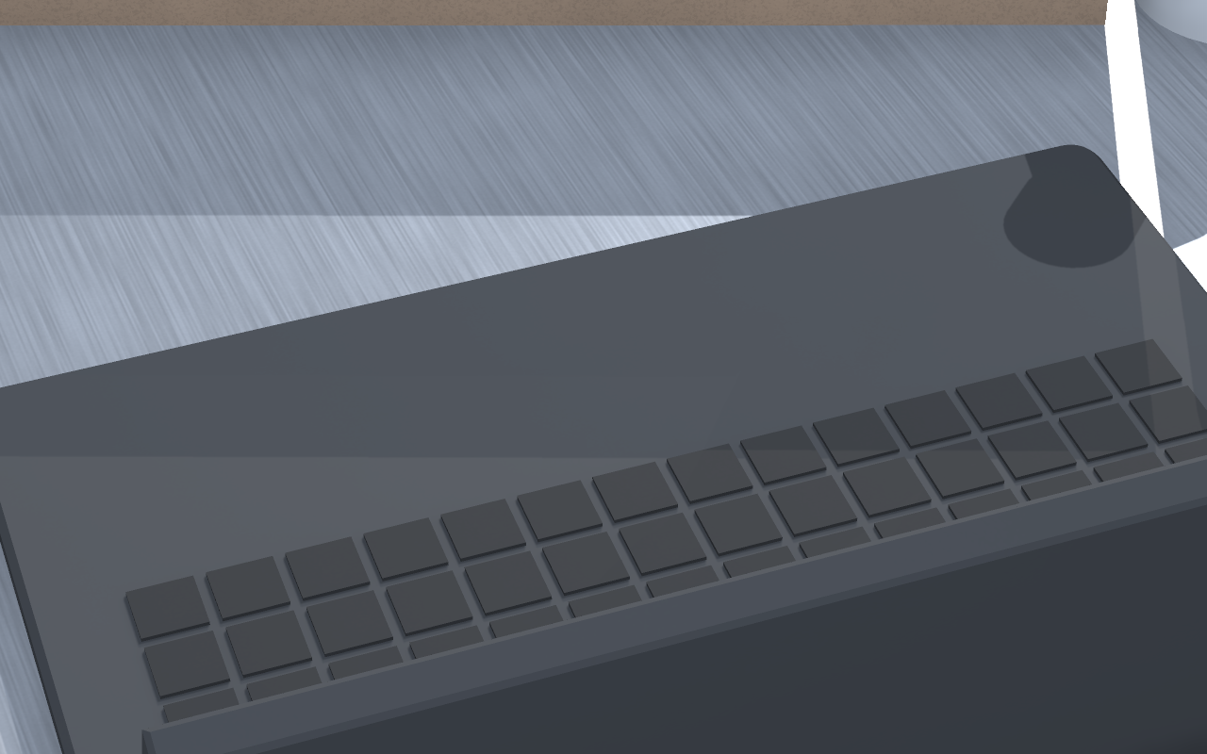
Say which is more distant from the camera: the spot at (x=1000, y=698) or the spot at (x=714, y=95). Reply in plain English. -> The spot at (x=714, y=95) is the more distant one.
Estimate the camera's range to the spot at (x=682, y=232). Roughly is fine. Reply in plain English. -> Its depth is about 32 inches.
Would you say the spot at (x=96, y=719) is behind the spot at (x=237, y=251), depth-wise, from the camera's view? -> No
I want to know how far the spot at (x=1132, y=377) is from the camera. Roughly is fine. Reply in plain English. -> It's 30 inches away.
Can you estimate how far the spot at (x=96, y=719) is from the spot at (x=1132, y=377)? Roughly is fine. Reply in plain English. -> Roughly 11 inches.
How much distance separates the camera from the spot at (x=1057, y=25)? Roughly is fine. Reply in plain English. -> Estimated at 36 inches.
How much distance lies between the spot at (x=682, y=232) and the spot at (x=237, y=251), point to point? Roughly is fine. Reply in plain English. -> I get 5 inches.
